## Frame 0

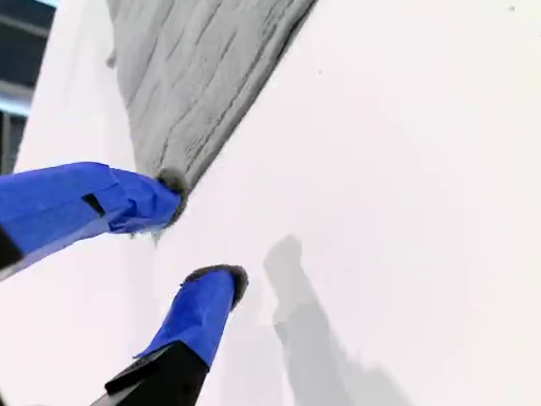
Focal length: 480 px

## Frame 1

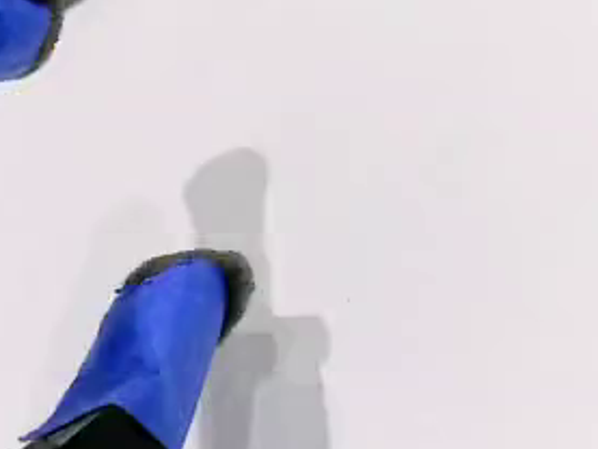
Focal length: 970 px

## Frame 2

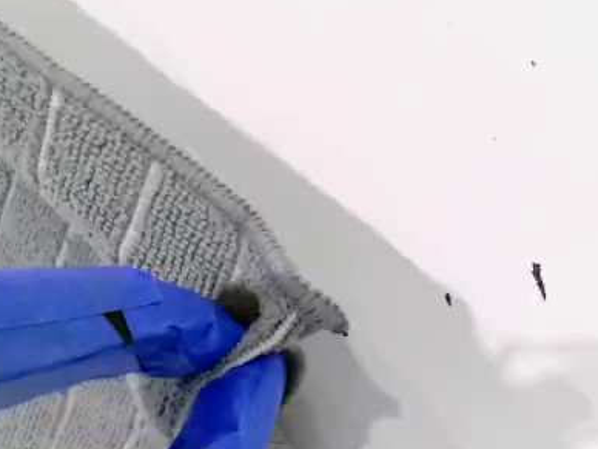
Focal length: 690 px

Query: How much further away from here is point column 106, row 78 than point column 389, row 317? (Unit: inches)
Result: 1.4 in
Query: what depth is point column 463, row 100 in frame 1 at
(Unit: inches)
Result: 4.8 in
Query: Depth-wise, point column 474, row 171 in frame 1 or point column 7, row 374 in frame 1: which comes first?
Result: Point column 474, row 171 in frame 1
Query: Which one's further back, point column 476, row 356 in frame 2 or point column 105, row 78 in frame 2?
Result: Point column 105, row 78 in frame 2
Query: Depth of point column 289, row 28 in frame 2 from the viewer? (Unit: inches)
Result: 7.3 in
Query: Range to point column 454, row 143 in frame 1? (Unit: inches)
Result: 4.8 in
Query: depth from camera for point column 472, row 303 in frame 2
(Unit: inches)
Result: 6.7 in
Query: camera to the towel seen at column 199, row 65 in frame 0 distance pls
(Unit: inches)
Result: 7.7 in
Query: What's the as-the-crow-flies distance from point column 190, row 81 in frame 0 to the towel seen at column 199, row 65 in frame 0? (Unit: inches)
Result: 0.3 in
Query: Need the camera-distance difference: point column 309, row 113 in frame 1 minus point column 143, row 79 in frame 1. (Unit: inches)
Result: -1.0 in
